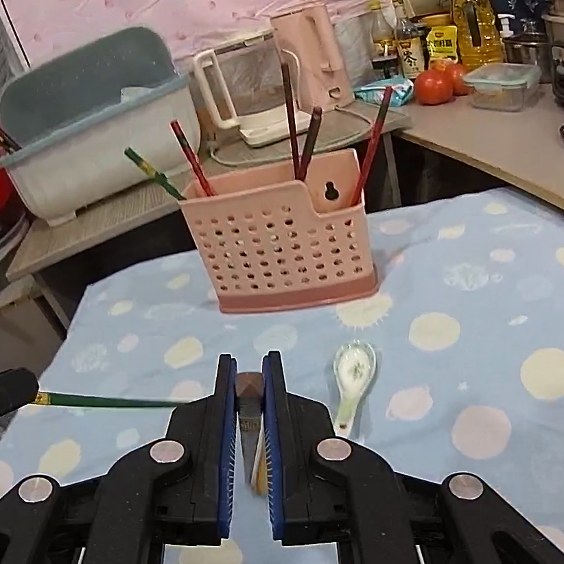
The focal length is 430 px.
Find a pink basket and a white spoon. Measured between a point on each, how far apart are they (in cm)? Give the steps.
Pink basket: at (280, 243), depth ≈ 43.0 cm
White spoon: at (357, 361), depth ≈ 36.5 cm
Offset across the image ≈ 12.5 cm
Depth offset = 43.0 − 36.5 = 6.5 cm
Distance = √(offset across the image² + depth offset²) = √(12.5² + 6.5²) = 14.1 cm
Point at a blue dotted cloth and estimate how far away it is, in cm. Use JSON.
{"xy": [536, 364], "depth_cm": 29.4}
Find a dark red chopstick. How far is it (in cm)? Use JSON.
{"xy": [193, 160], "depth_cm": 47.0}
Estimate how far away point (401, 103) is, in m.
0.881
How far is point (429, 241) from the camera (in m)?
0.497
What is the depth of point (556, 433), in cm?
23.7
